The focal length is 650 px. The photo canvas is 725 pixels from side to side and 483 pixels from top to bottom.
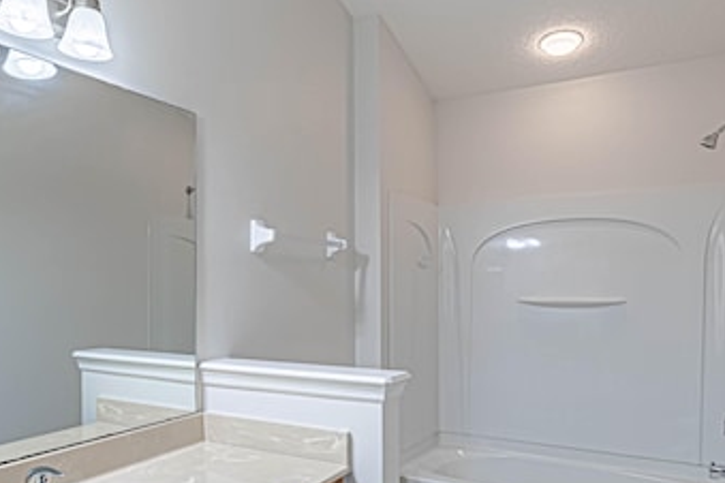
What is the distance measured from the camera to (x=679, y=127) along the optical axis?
360 cm

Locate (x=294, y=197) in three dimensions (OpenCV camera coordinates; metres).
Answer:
(-0.28, -0.17, 2.62)

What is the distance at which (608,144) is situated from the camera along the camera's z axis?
12.3ft

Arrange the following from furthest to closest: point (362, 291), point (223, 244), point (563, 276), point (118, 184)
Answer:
point (563, 276) → point (362, 291) → point (223, 244) → point (118, 184)

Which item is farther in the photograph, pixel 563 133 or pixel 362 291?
pixel 563 133

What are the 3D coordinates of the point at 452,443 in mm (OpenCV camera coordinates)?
(510, 1196, 3884)

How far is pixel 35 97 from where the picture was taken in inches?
61.1

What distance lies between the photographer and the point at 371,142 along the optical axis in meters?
3.17

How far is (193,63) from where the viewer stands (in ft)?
6.86

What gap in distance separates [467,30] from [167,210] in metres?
2.04

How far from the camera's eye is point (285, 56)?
2.63 m

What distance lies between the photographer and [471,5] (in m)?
3.18

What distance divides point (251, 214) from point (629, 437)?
8.00 ft

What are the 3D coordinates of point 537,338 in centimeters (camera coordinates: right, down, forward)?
(96, 56, 383)

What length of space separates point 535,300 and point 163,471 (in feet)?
8.54

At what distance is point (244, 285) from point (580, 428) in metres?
2.29

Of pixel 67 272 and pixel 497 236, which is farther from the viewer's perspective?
pixel 497 236

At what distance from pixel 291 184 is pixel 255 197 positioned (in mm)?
282

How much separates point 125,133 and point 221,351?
765 millimetres

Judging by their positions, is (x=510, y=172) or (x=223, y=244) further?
(x=510, y=172)

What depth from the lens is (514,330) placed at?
12.7 ft

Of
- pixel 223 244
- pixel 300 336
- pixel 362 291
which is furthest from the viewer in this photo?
pixel 362 291

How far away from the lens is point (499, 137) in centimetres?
397
